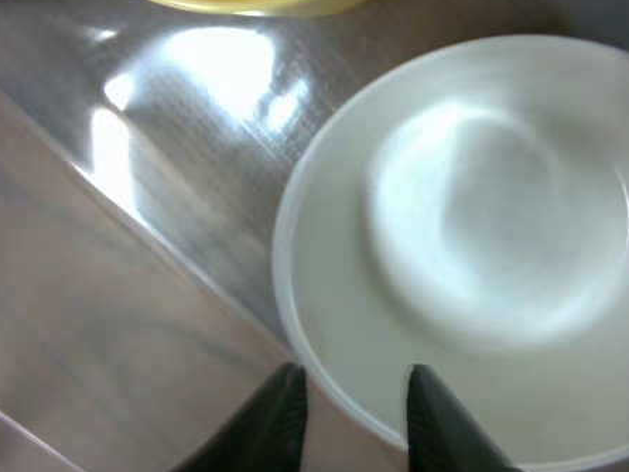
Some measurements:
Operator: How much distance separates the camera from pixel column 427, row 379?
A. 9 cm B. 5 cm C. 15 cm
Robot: A
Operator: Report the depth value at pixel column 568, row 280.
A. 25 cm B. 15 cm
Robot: B
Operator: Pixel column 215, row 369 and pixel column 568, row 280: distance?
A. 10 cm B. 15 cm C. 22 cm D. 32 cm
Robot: B
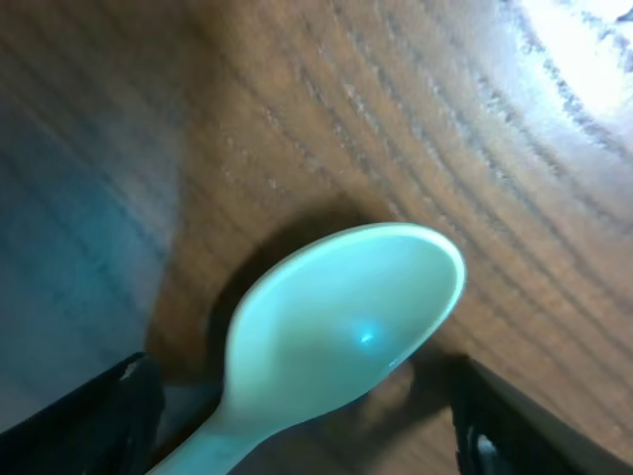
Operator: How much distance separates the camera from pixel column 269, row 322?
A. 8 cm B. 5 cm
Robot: A
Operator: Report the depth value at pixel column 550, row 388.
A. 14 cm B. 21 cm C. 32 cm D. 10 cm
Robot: D
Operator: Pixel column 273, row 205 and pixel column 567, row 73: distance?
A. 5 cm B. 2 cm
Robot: A
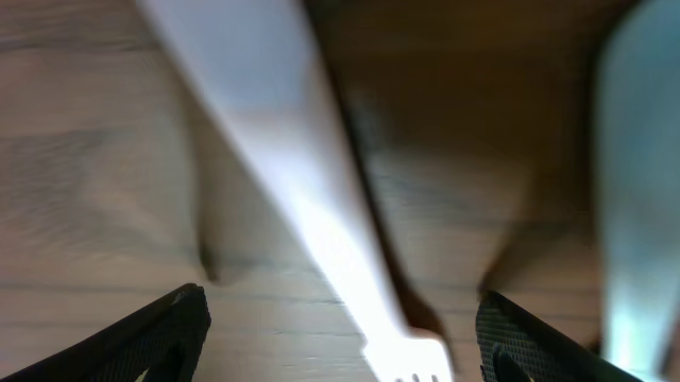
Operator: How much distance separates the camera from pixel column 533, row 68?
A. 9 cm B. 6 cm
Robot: B
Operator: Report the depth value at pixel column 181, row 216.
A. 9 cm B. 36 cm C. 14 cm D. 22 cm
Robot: A
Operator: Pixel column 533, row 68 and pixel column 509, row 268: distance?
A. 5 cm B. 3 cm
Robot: A
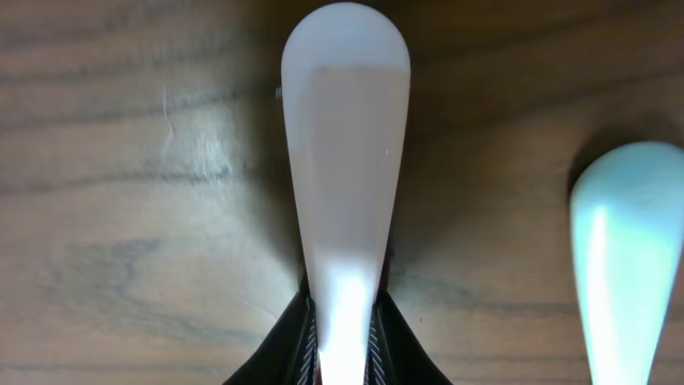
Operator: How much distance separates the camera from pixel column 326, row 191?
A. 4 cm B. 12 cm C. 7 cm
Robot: C
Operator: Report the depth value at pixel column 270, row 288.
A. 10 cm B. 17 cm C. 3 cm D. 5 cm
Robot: A
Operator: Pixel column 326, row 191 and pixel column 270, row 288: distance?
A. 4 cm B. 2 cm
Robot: A
